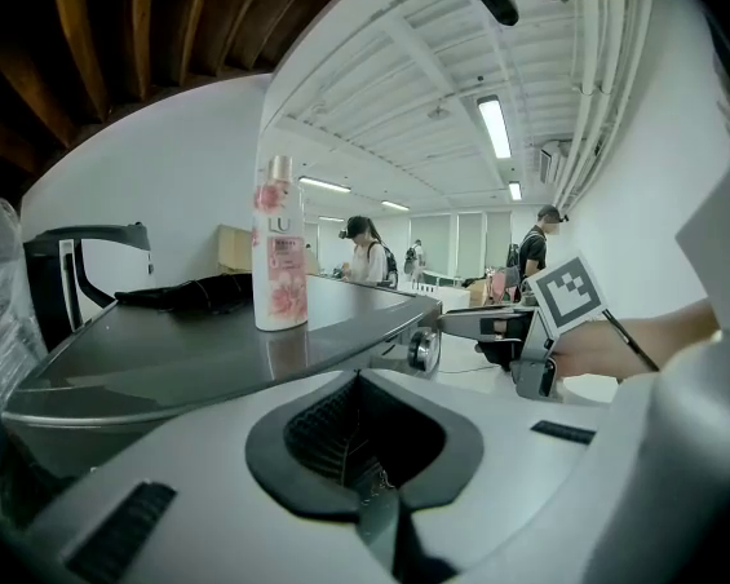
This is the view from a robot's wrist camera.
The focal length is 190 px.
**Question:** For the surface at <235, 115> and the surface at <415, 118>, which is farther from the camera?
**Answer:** The surface at <415, 118>.

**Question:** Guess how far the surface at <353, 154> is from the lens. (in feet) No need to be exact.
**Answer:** Approximately 8 ft.

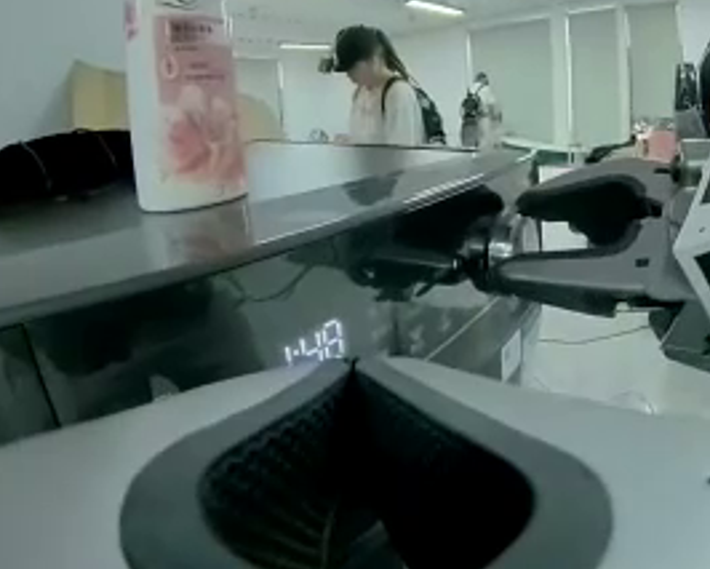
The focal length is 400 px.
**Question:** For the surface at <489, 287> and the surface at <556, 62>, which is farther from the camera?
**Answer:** The surface at <556, 62>.

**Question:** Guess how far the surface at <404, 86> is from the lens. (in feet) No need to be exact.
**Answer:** Approximately 5 ft.

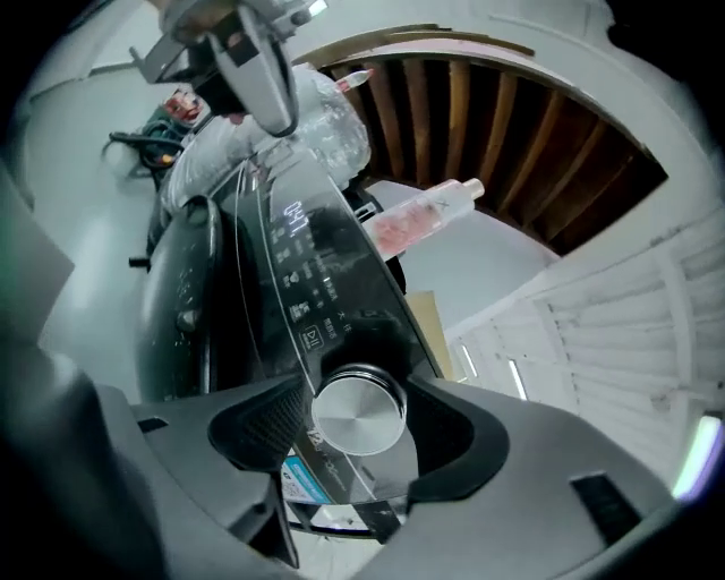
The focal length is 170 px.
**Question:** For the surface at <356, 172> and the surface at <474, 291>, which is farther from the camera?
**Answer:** The surface at <474, 291>.

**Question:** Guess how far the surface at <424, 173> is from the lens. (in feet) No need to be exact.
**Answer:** Approximately 5 ft.

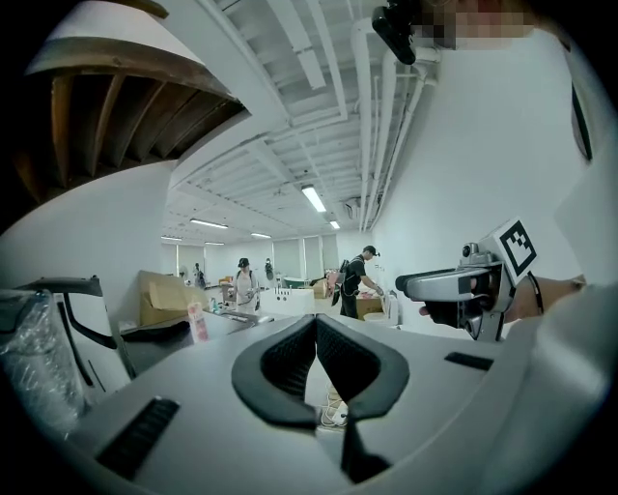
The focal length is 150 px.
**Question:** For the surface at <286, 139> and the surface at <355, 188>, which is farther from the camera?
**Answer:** The surface at <355, 188>.

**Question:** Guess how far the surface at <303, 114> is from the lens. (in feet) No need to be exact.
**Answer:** Approximately 3 ft.

